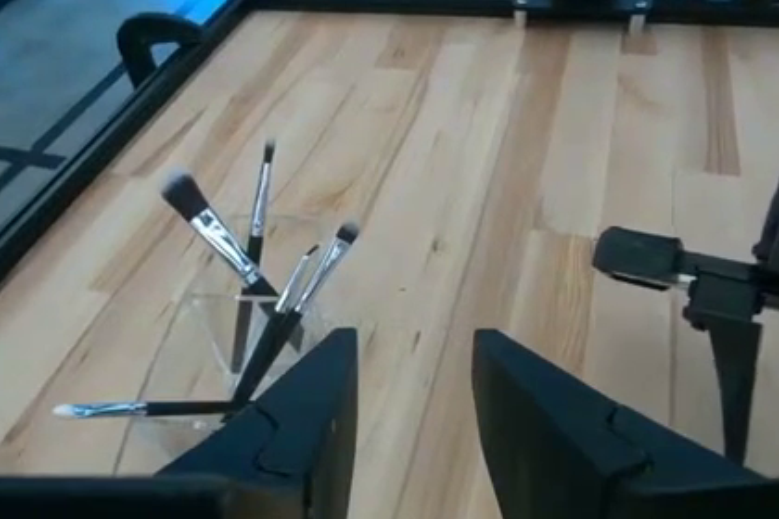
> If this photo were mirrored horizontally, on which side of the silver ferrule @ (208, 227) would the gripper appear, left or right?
left
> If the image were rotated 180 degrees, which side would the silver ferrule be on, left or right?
right
